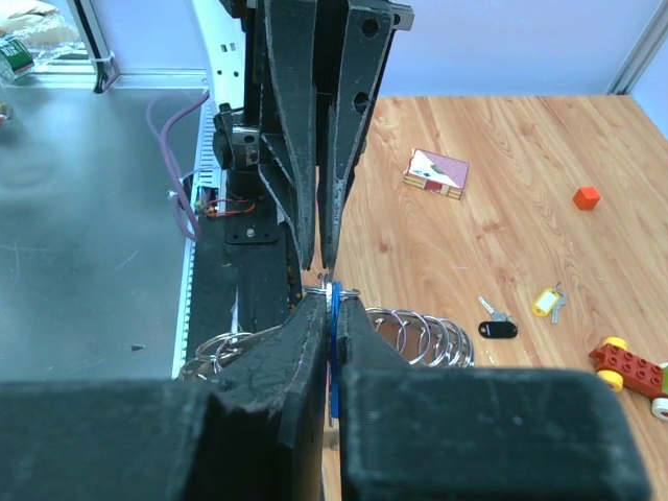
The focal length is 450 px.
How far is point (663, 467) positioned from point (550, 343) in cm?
16.3

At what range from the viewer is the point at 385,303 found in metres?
0.556

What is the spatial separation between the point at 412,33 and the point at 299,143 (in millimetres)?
694

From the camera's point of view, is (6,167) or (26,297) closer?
(26,297)

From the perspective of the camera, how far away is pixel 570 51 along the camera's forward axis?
2.800ft

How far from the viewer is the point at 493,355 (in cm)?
52.2

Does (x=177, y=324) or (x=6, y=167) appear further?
(x=6, y=167)

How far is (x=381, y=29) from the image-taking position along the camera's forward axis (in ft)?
0.652

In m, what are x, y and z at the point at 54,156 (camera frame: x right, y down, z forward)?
(-0.408, -0.138, 0.668)

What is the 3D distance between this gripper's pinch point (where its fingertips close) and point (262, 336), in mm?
378

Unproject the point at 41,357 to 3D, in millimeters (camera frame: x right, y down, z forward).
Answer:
(-311, 114, 487)

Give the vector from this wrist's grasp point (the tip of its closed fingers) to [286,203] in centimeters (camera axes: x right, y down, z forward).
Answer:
(-2.6, -4.3, 9.7)

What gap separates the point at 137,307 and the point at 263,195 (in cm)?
21.6

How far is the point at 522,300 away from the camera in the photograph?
0.571 meters

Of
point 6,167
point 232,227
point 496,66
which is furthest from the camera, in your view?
point 496,66

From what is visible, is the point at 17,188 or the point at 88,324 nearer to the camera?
the point at 88,324

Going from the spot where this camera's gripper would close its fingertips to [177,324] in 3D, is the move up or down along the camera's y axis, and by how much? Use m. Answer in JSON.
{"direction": "down", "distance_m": 0.067}

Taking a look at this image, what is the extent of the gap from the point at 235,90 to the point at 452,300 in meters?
0.363

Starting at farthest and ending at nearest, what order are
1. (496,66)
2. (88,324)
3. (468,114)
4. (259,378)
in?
1. (496,66)
2. (468,114)
3. (88,324)
4. (259,378)

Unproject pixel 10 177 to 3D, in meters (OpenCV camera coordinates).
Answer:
(-0.448, -0.101, 0.636)

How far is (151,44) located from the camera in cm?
76.9

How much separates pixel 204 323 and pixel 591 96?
84.7 centimetres

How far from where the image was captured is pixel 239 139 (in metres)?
0.510

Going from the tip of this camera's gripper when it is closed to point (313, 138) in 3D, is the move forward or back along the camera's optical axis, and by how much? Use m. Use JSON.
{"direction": "forward", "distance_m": 0.061}

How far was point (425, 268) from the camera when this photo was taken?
59.2cm

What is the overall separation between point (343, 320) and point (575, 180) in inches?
28.91

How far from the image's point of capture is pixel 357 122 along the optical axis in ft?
0.696
